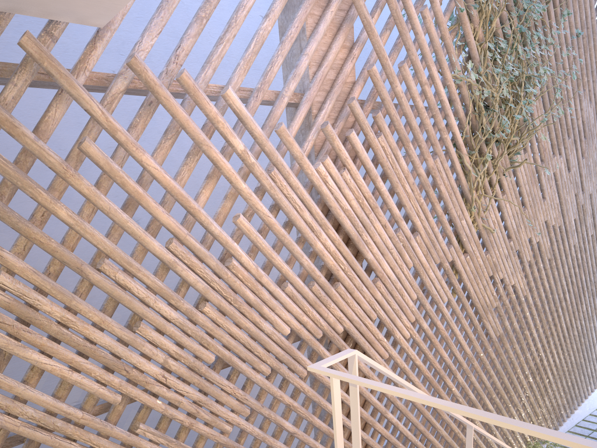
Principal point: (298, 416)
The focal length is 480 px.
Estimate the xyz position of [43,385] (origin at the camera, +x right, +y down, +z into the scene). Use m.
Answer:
(-1.41, -0.17, 2.66)

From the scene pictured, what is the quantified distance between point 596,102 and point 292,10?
9.38ft

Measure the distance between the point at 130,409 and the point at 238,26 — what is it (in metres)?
2.17

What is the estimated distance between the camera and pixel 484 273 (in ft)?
8.70

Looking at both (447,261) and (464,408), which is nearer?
(464,408)

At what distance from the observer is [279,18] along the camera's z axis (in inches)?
62.6

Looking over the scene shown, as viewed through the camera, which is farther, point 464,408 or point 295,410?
point 295,410

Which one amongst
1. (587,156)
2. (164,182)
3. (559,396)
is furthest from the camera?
(559,396)

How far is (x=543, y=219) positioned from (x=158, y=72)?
2.45 metres

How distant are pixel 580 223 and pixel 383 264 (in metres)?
2.63

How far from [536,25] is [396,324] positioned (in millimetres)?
1817

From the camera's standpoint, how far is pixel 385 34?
1757 millimetres

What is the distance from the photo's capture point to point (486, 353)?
3.04m

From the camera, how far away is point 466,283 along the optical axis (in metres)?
2.52

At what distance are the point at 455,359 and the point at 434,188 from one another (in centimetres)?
96

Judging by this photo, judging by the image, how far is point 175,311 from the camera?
1.33 m

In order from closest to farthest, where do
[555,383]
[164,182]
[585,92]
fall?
1. [164,182]
2. [585,92]
3. [555,383]

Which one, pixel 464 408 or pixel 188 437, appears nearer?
pixel 464 408

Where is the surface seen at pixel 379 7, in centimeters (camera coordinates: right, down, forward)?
(29, -145, 170)

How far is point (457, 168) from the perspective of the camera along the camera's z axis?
221cm

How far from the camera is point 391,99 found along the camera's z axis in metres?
1.86

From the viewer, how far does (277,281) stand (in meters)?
1.66

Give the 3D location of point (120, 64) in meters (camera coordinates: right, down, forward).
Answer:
(-0.93, -1.83, 2.49)
